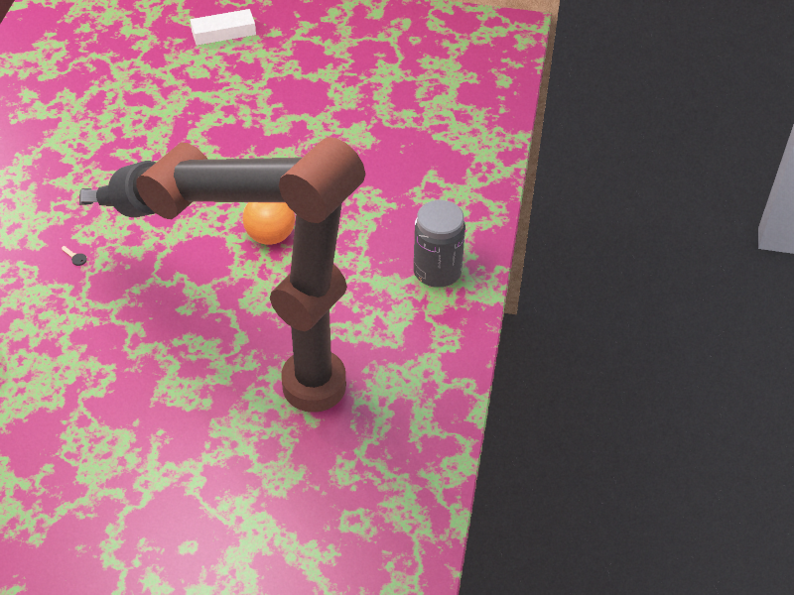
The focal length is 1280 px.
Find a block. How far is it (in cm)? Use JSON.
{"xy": [222, 27], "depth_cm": 215.1}
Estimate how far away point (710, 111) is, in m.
3.315
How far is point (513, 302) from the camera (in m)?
2.841
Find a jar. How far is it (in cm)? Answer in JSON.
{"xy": [439, 243], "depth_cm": 174.6}
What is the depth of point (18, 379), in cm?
171.0
